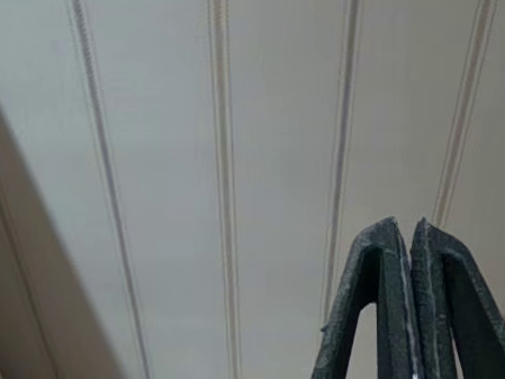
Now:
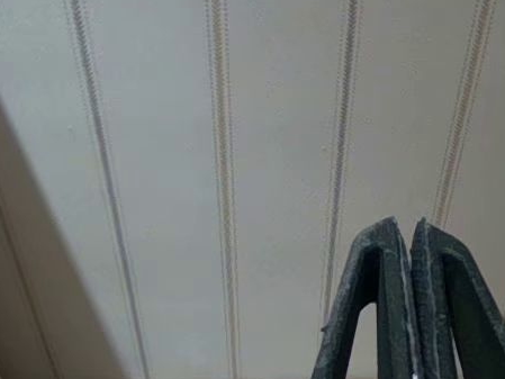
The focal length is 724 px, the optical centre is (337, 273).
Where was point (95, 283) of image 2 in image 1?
[100, 301]
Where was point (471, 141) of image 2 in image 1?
[466, 165]
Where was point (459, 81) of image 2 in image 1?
[454, 109]
